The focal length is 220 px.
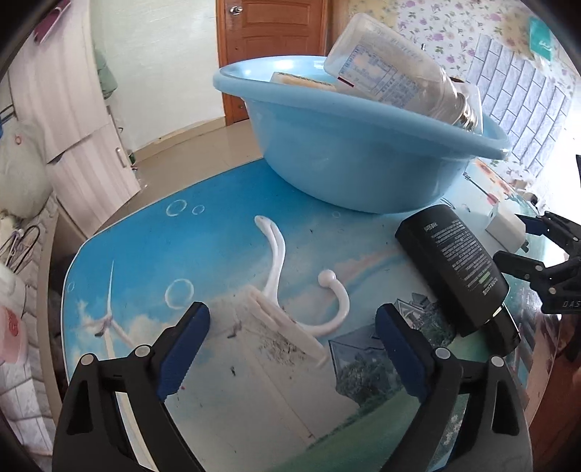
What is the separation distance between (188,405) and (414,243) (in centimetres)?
16.1

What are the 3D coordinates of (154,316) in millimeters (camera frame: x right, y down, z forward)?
(-83, 45, 112)

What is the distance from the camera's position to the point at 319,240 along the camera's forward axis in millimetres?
148

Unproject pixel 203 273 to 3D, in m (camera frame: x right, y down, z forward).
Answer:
(-0.055, 0.019, 0.132)

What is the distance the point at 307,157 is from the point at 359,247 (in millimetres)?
67

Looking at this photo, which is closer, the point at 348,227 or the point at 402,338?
the point at 402,338

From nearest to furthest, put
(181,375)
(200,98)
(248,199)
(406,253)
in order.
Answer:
1. (181,375)
2. (406,253)
3. (248,199)
4. (200,98)

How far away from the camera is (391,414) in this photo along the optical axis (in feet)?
0.264

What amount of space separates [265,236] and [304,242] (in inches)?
1.03

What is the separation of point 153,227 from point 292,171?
118mm

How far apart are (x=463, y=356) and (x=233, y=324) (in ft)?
0.465

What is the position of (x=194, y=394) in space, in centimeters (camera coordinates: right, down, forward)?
(-5.0, 7.8, 8.7)

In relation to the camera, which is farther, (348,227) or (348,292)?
(348,227)

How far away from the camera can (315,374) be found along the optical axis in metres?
0.097

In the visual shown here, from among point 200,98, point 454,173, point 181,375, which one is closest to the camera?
point 181,375

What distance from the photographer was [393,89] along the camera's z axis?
77mm

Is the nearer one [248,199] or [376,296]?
[376,296]

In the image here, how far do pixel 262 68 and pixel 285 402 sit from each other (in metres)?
0.271

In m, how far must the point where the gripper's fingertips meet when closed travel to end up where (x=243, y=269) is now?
0.035

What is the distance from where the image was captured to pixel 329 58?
0.078 metres

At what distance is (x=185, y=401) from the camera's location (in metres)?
0.084

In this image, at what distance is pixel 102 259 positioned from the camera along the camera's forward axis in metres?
0.136

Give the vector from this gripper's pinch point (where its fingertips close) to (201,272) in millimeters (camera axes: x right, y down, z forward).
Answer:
(-57, -16, 1)

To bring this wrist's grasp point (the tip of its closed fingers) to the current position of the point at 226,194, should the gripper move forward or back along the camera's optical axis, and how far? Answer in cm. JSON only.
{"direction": "forward", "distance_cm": 4.5}

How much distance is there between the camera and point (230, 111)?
1347mm

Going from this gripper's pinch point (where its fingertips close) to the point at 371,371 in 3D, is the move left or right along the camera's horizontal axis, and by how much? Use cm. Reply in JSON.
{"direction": "right", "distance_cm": 4.1}

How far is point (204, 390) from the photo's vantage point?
0.089m
